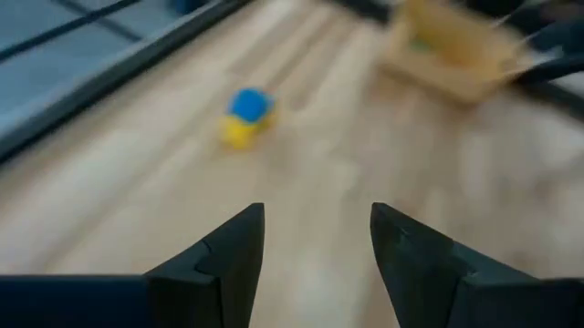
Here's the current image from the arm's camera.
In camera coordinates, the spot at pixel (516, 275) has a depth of 5.9 cm.
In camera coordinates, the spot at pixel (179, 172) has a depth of 28.3 cm.
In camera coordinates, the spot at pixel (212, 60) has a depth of 38.9 cm.
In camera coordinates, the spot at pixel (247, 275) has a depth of 8.0 cm.
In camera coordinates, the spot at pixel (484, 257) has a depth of 6.7 cm.
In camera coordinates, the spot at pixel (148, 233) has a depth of 24.3 cm.
